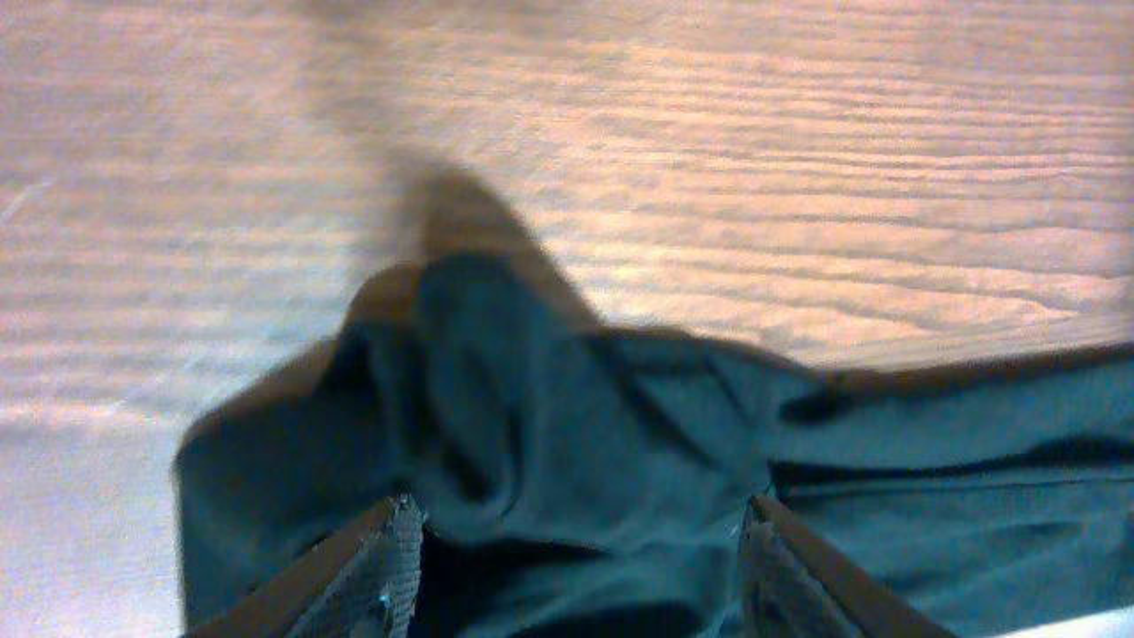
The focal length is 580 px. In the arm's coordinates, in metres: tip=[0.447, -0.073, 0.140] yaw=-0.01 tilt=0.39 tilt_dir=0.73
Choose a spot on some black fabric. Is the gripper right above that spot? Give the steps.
Black fabric: pixel (580, 451)
Spot straight below the gripper: (468, 341)
Error right in the picture ≈ 0.043 m
Error up in the picture ≈ -0.049 m
Picture right, in the arm's axes = (cos(yaw), sin(yaw)) = (cos(-0.01), sin(-0.01)) = (1.000, -0.010)
Picture up, in the arm's axes = (-sin(yaw), cos(yaw)) = (0.010, 1.000)
Move = error right · picture right + error up · picture up = 0.043 · (1.000, -0.010) + (-0.049) · (0.010, 1.000) = (0.043, -0.049) m
Goal = tip + move = (0.447, -0.073) + (0.043, -0.049) = (0.490, -0.122) m
Distance to move = √(0.043² + (-0.049)²) = 0.065 m
Lined up (within 0.02 m)? 0.065 ≥ 0.02, so no
